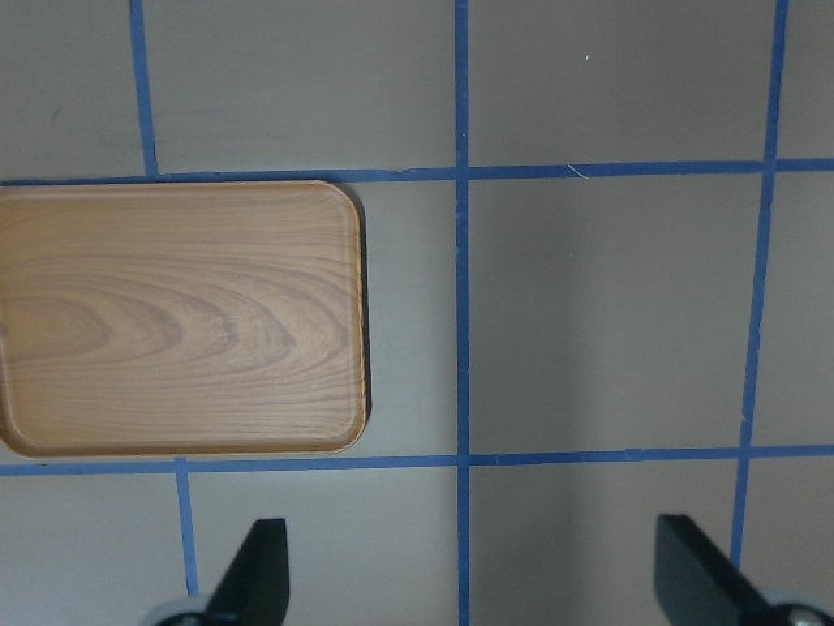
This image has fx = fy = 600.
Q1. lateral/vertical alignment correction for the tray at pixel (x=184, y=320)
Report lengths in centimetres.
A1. Approximately 20.6 cm left and 1.8 cm up.

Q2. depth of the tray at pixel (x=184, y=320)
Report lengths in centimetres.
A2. Approximately 49.2 cm.

